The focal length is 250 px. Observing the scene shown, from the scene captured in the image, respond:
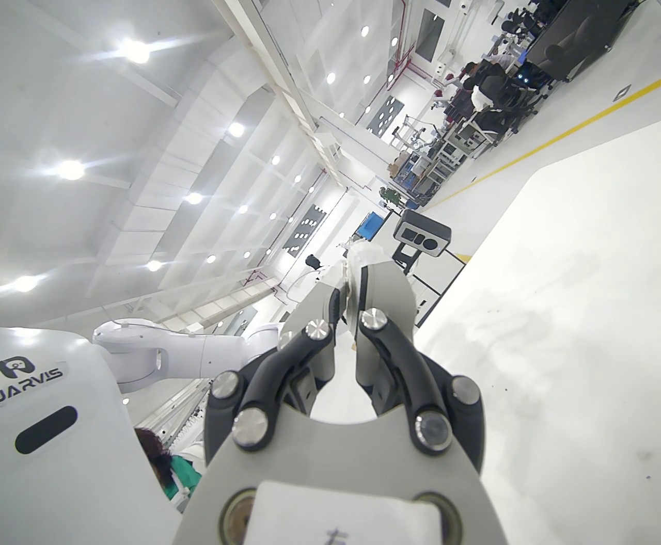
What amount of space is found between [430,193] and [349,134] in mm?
2693

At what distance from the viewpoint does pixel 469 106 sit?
475.2 cm

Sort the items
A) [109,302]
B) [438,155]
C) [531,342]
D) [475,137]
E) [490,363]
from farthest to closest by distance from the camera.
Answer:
[438,155], [475,137], [109,302], [490,363], [531,342]

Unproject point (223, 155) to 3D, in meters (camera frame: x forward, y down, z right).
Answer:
(4.066, -1.754, -1.867)

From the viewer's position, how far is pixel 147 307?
4510 mm

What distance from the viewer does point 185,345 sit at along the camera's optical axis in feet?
1.655

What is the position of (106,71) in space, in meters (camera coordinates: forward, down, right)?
(2.148, -1.845, -2.257)

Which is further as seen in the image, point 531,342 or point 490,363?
point 490,363

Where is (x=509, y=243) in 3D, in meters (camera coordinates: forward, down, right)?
(0.504, -0.033, 0.364)

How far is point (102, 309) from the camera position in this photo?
12.046ft

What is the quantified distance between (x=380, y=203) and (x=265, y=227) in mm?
3134

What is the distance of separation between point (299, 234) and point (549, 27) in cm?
590.0

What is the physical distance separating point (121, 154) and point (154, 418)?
16.923 feet

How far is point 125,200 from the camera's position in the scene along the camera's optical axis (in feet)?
10.352

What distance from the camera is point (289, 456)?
0.056 meters

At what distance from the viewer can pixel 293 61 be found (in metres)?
3.939

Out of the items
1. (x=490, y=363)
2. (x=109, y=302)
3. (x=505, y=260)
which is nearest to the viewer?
(x=490, y=363)

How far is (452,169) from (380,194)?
6.456 ft

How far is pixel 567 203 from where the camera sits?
0.408m

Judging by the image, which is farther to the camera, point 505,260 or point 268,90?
point 268,90

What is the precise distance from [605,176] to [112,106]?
3756mm

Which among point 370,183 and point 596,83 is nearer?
point 596,83

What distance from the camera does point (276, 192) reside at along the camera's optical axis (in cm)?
604.9
